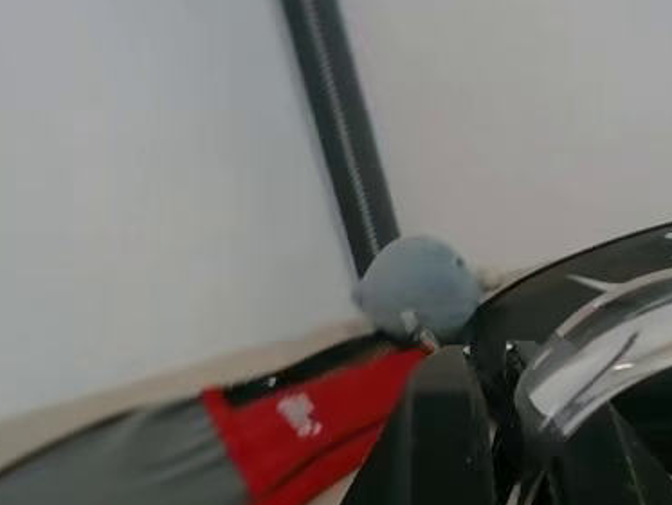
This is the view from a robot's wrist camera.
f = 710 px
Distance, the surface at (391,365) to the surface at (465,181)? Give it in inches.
15.2
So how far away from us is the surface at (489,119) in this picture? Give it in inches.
28.5
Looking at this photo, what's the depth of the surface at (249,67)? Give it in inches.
28.8
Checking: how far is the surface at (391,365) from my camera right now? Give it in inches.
15.2
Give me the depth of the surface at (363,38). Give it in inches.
28.1
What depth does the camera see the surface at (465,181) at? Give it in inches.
28.9
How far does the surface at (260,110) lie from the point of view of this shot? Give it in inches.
29.1
